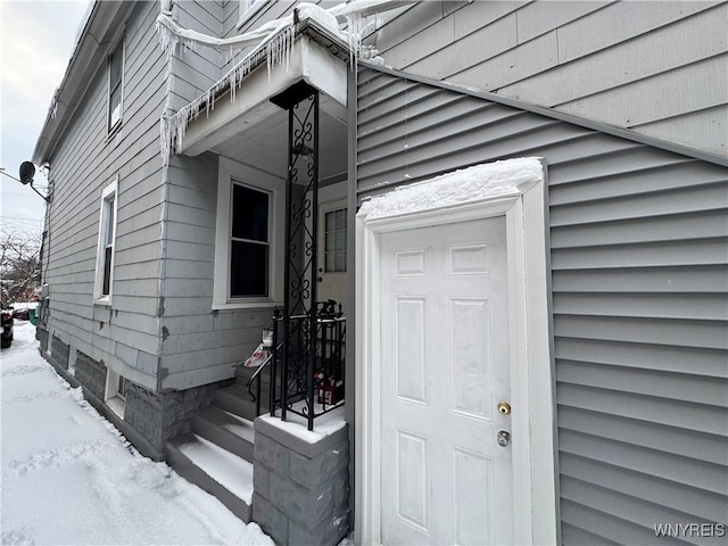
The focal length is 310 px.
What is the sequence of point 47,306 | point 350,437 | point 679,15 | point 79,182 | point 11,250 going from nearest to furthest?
point 679,15 < point 350,437 < point 79,182 < point 47,306 < point 11,250

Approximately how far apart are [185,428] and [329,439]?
82.9 inches

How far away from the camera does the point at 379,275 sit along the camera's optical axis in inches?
84.5

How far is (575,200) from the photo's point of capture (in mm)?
1425

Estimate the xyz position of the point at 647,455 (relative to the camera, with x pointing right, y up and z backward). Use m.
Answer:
(1.13, -0.73, -1.23)

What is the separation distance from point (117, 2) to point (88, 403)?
5.92m

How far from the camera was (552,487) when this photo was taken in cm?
141

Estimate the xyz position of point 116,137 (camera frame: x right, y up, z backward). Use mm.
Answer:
(-3762, 2067, -4711)

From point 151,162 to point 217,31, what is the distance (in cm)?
197

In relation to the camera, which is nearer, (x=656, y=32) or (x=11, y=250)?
(x=656, y=32)

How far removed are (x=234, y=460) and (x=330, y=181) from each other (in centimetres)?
327

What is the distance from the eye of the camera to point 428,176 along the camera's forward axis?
6.32 feet

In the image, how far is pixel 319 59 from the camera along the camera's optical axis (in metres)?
2.21

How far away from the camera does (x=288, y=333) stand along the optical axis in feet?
7.69

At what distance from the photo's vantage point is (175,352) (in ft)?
10.5

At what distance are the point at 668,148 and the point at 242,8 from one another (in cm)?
458

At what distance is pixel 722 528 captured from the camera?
3.60 feet

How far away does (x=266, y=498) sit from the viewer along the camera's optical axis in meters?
2.18

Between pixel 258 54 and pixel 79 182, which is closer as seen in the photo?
pixel 258 54

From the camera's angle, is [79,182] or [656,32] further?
[79,182]

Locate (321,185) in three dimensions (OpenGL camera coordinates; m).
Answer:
(-0.58, 1.18, -4.21)

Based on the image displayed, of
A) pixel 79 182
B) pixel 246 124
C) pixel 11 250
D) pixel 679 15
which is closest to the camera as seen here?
pixel 679 15

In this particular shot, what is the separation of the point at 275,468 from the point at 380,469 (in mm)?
724
